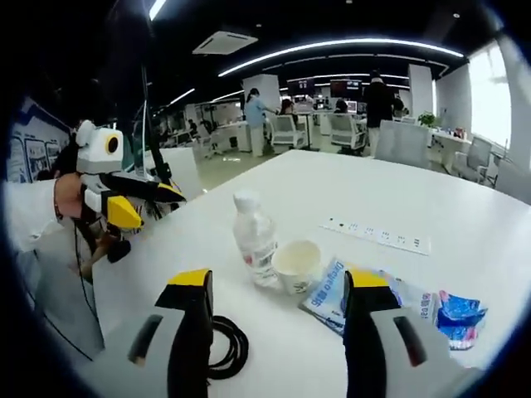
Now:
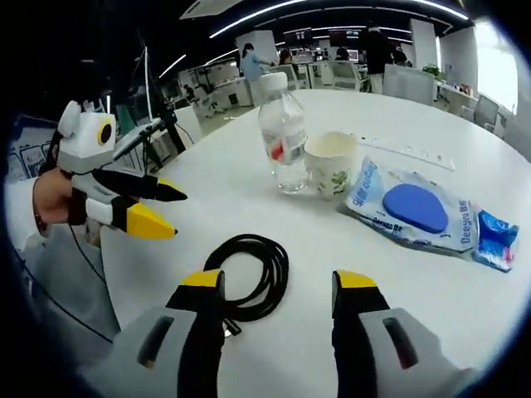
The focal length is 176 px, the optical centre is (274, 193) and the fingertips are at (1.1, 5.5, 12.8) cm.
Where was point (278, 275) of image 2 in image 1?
[241, 352]
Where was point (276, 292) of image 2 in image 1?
[238, 364]
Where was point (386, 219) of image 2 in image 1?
[339, 319]
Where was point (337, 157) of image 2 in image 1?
[296, 275]
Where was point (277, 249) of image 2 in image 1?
[241, 334]
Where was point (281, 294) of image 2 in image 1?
[241, 366]
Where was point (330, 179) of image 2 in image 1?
[292, 286]
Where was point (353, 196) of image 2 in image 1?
[312, 298]
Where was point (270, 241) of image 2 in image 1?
[236, 328]
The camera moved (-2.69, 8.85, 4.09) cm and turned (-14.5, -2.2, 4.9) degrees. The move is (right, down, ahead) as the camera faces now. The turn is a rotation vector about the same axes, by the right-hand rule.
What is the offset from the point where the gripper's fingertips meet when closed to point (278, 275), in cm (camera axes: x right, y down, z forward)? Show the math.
In image 1: (241, 352)
Lens distortion: too large to triangulate
Depth ~ 17.0 cm
Right of the camera ~ 0.4 cm
Down from the camera ~ 8.6 cm
Offset = (right, down, depth) - fingertips = (0.4, 8.6, 17.0) - (1.1, 5.5, 12.8) = (-0.7, 3.1, 4.2) cm
Would closing now pinch that exact spot? no
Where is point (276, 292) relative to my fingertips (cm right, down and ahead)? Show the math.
In image 1: (238, 364)
Lens distortion: too large to triangulate
Depth ~ 15.6 cm
Right of the camera ~ 0.2 cm
Down from the camera ~ 10.0 cm
Offset = (right, down, depth) - fingertips = (0.2, 10.0, 15.6) - (1.1, 5.5, 12.8) = (-0.9, 4.5, 2.8) cm
Would closing now pinch that exact spot? no
